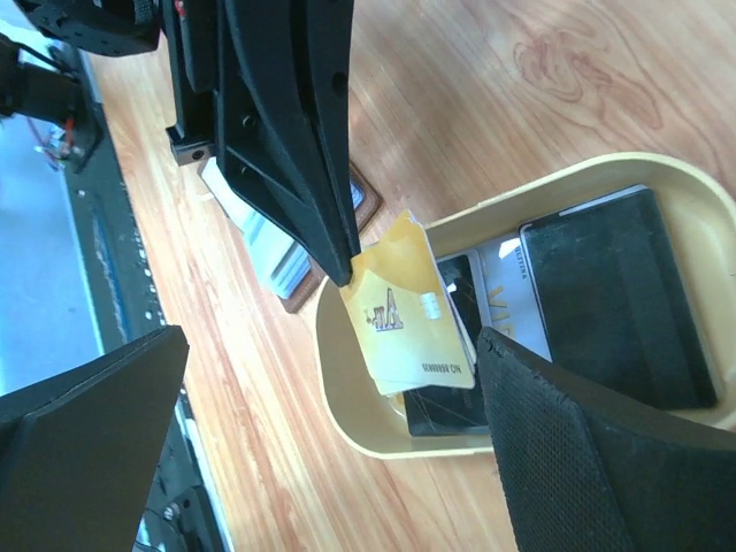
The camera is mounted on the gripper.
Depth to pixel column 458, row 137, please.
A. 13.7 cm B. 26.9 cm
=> B. 26.9 cm
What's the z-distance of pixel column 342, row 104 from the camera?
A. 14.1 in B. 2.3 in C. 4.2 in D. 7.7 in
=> D. 7.7 in
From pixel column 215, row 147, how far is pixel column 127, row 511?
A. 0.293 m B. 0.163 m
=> B. 0.163 m
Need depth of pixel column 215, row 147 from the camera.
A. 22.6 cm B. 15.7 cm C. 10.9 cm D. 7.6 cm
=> A. 22.6 cm
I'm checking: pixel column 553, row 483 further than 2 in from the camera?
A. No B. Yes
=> B. Yes
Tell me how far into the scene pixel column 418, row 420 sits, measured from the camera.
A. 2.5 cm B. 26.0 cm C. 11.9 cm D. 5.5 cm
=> B. 26.0 cm
